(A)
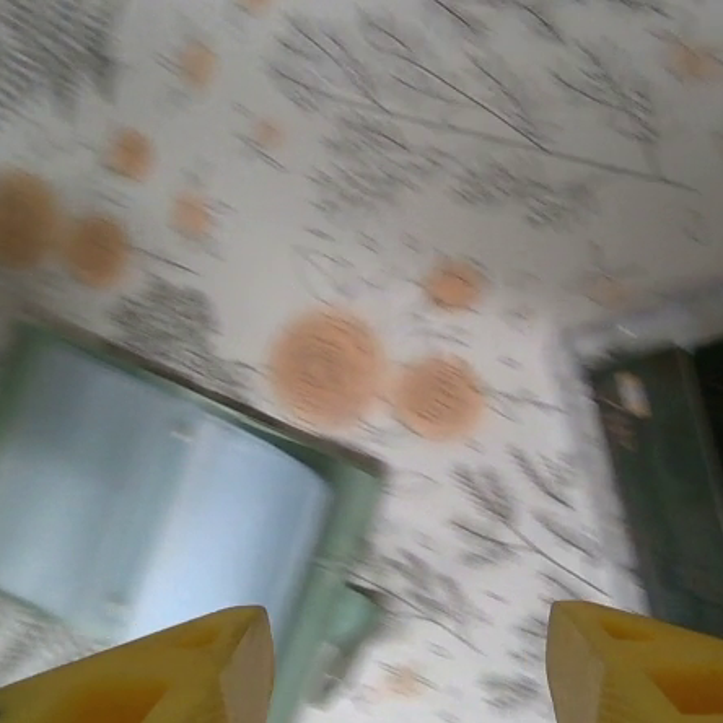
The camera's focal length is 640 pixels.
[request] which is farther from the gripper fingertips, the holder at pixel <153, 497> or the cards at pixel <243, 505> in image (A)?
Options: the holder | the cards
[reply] the holder
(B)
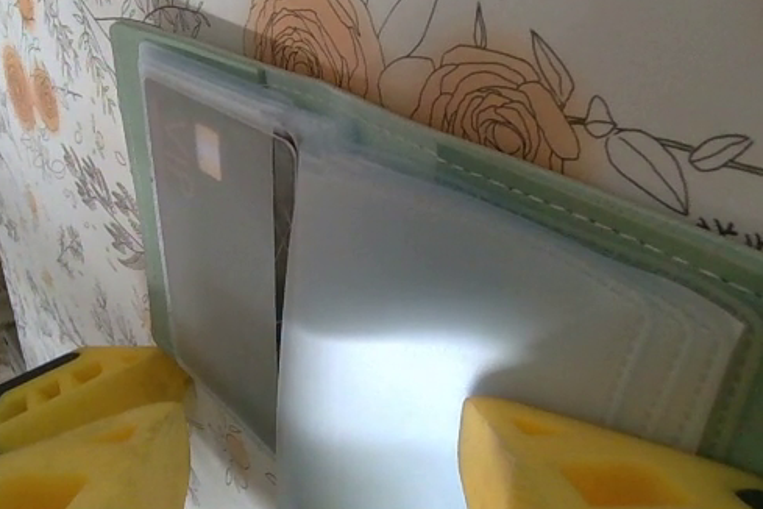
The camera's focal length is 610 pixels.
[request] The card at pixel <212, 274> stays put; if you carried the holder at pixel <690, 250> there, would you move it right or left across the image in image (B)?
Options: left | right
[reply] left
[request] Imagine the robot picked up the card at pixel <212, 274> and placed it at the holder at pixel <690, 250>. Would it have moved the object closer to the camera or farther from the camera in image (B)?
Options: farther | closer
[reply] closer
